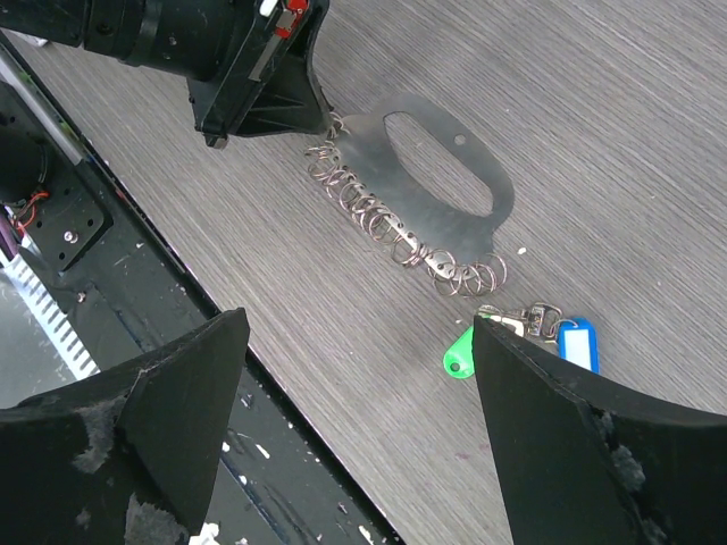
The scene depth at point <466, 491> is 285 millimeters.
The keys @ <517, 321> lie at roughly 282 millimeters from the camera.
The real-world distance between point <375, 488> and the keys @ <517, 321> is approximately 148 millimeters.
Checking point <177, 367> against point <211, 461>, the farther from the camera turns out to be point <211, 461>.
The photo places point <3, 259> at a depth of 408 millimeters.
Looking at point <9, 290> and point <375, 488>, the one further back is point <9, 290>.
